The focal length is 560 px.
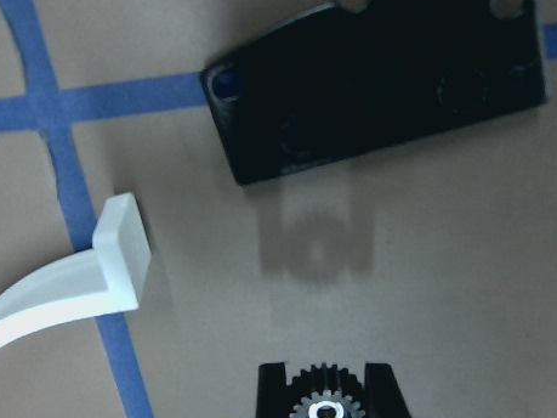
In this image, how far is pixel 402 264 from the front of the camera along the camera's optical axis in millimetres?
182

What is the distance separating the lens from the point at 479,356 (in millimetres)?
197

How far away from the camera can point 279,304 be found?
188 millimetres

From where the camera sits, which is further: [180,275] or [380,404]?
[180,275]

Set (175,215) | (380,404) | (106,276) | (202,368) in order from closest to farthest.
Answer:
1. (380,404)
2. (106,276)
3. (175,215)
4. (202,368)

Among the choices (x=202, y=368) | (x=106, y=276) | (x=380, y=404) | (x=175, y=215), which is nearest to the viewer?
(x=380, y=404)

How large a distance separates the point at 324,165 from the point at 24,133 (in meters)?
0.088

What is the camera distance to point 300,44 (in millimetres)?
144

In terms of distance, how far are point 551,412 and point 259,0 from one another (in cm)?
17.8

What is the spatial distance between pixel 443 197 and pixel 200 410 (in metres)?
0.115

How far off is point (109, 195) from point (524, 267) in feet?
0.439

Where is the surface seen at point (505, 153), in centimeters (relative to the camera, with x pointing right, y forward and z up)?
(6.7, 16.7, 1.6)

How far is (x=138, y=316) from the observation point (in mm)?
190

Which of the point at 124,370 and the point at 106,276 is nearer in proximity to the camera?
the point at 106,276

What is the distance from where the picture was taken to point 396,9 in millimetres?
141

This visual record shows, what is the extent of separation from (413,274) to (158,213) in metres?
0.084

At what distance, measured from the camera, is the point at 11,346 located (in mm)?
195

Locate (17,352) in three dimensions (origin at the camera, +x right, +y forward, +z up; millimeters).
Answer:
(-90, 196, -50)

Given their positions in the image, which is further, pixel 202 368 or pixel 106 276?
pixel 202 368

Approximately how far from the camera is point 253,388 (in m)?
0.202

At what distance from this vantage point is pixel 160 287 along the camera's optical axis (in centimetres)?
18.5

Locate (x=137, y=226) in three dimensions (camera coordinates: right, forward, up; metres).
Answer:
(-0.042, 0.168, -0.005)

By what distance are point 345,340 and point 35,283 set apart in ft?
0.336
